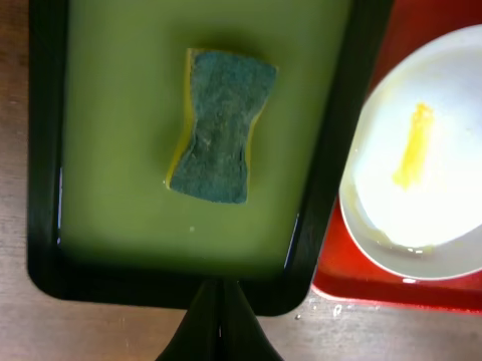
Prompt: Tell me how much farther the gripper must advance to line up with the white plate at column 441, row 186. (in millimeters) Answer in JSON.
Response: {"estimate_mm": 158}

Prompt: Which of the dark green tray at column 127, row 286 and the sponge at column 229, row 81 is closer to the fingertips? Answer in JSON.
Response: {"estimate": "sponge"}

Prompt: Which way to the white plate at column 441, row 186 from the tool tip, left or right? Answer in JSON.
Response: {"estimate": "right"}

